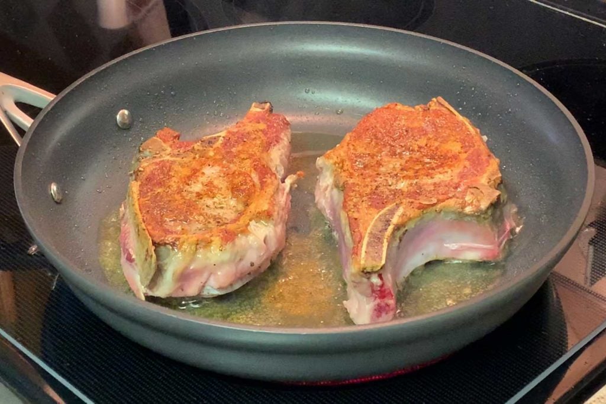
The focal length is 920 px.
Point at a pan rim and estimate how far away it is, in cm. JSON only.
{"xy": [171, 313], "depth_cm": 46.4}
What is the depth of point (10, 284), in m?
0.580
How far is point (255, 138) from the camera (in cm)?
62.9
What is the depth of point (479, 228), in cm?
57.4
